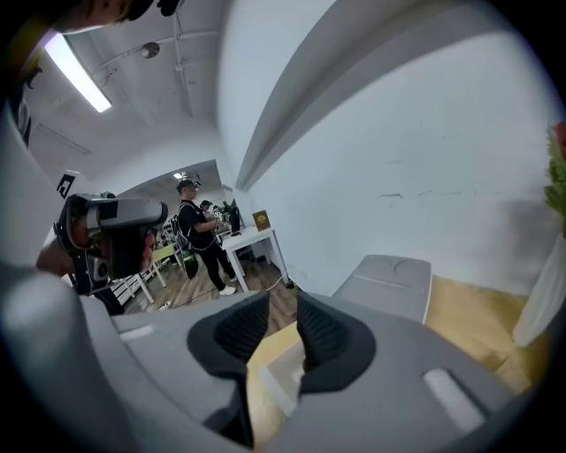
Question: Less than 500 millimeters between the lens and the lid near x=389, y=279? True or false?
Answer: True

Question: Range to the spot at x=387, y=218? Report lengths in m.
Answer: I'd estimate 0.379 meters.

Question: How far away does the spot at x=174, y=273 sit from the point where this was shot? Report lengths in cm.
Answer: Maybe 298.0 centimeters.

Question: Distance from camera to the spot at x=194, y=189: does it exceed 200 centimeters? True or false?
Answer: False

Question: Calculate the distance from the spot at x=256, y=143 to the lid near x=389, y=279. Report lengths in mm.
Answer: Roughly 1057 millimeters.

